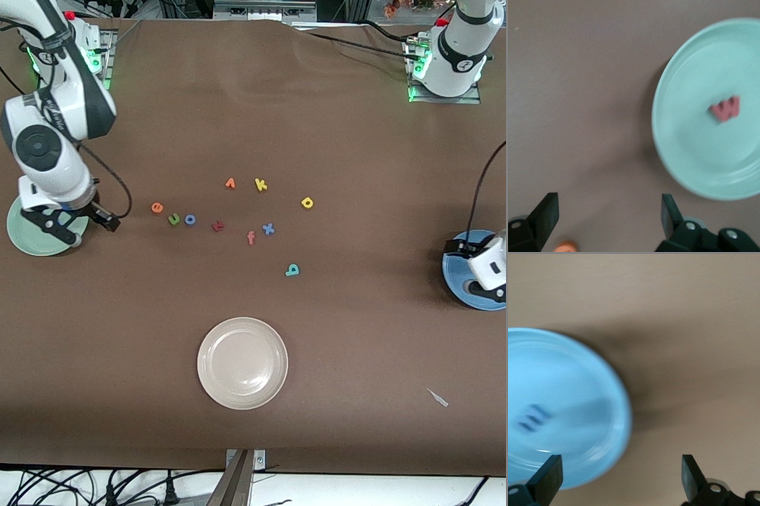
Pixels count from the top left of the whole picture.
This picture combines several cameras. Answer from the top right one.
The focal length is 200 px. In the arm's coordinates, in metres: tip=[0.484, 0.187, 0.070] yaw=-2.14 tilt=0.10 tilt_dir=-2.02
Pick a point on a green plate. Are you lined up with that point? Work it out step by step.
Green plate: at (692, 153)
Where the gripper would land: (608, 170)
Error right in the picture ~ 0.101 m
Error up in the picture ~ 0.019 m
Picture right, in the arm's axes = (cos(yaw), sin(yaw)) = (cos(-2.14), sin(-2.14)) = (-0.539, -0.842)
Picture up, in the arm's axes = (-sin(yaw), cos(yaw)) = (0.842, -0.539)
Move = error right * picture right + error up * picture up = 0.101 * (-0.539, -0.842) + 0.019 * (0.842, -0.539) = (-0.038, -0.095) m
Target = tip + move = (0.484, 0.187) + (-0.038, -0.095) = (0.446, 0.092) m
Distance to move = sqrt((-0.038)**2 + (-0.095)**2) = 0.102 m
Lined up (within 0.02 m)? 0.102 >= 0.02, so no
